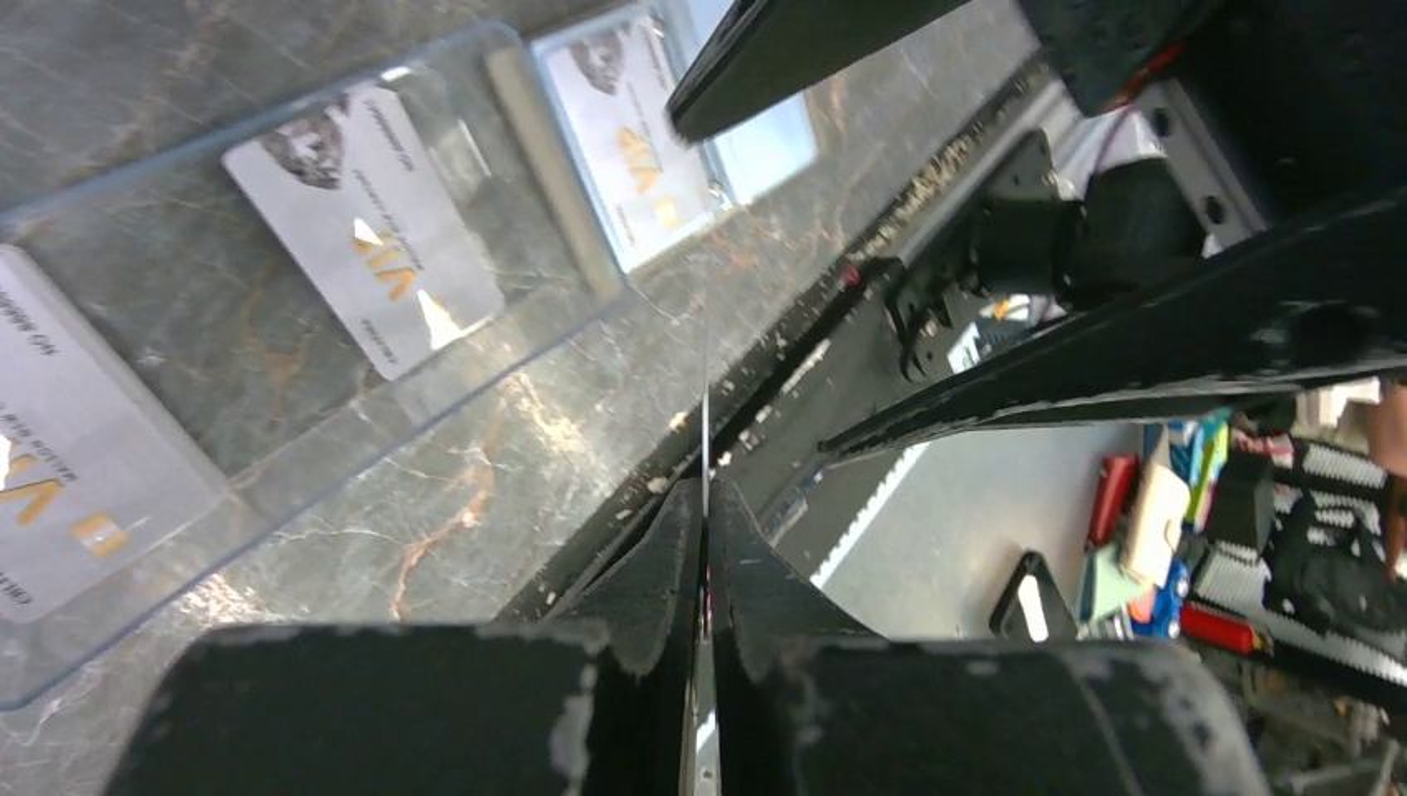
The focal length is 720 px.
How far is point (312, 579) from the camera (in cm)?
26.0
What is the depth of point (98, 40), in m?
0.198
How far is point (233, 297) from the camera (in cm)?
22.8
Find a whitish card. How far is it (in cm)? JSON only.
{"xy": [334, 174], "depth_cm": 24.0}
